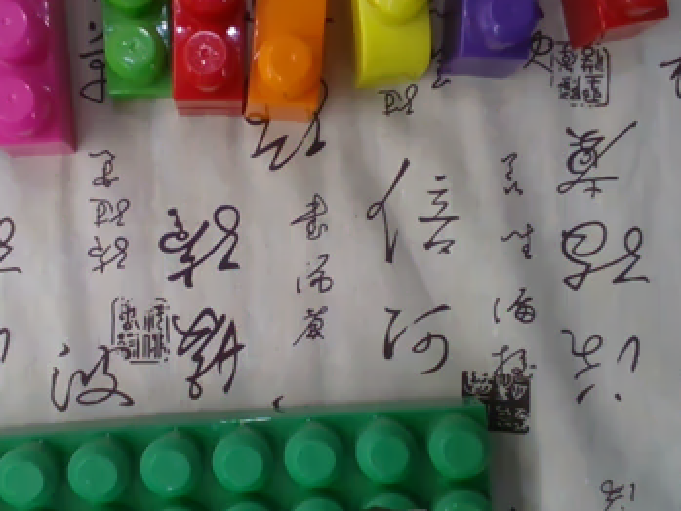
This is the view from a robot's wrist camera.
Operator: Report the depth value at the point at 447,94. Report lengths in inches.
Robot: Its depth is about 17.1 in.
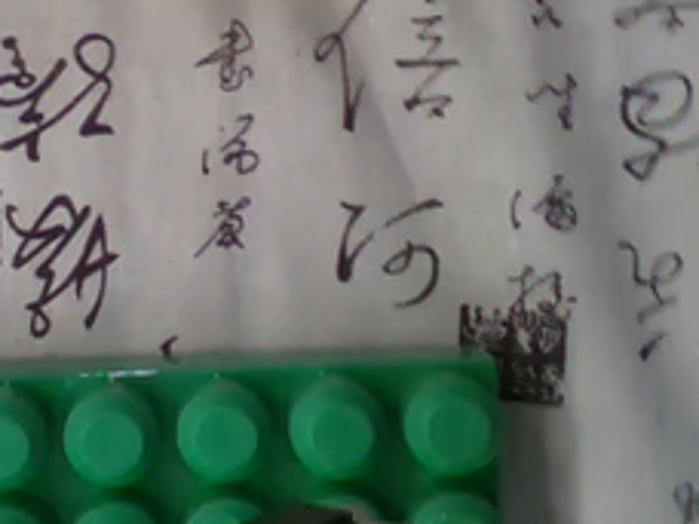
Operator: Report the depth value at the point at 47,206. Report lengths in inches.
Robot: Its depth is about 16.2 in.
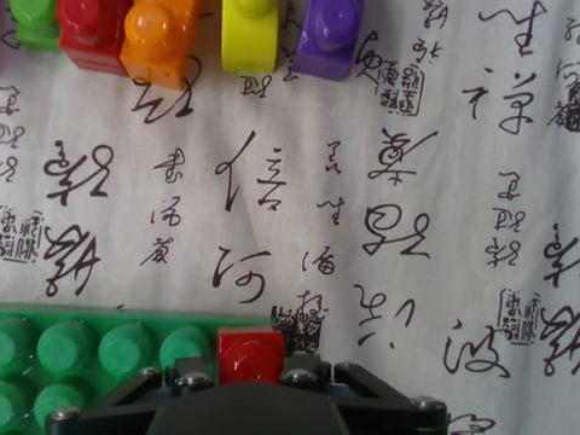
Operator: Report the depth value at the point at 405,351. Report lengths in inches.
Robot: Its depth is about 13.1 in.
